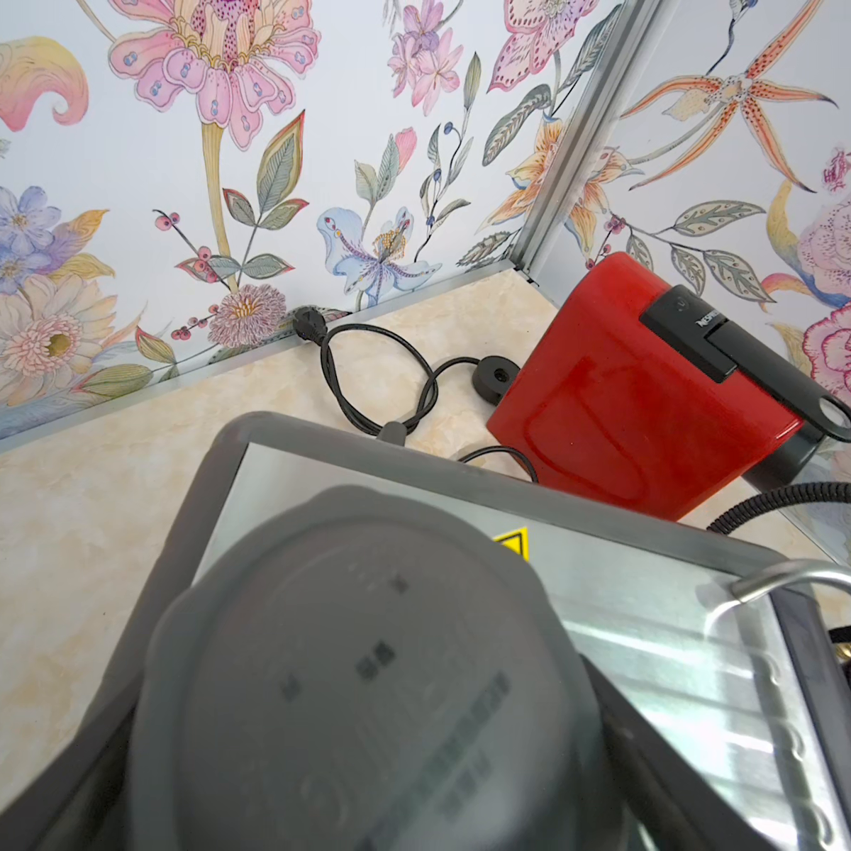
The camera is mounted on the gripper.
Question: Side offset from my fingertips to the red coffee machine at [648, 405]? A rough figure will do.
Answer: 0.22 metres to the right

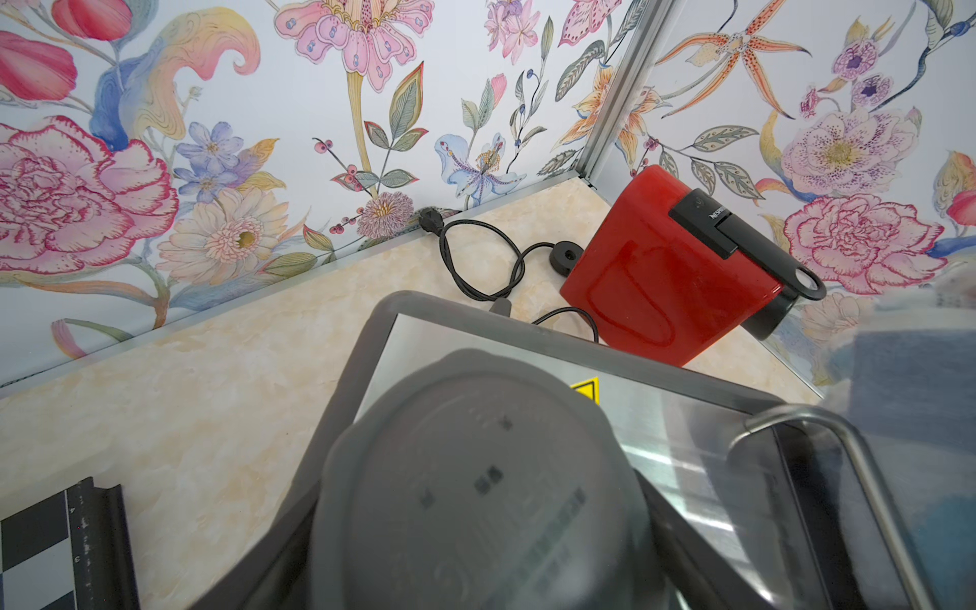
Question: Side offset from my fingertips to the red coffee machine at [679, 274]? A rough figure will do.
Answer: 0.22 metres to the right

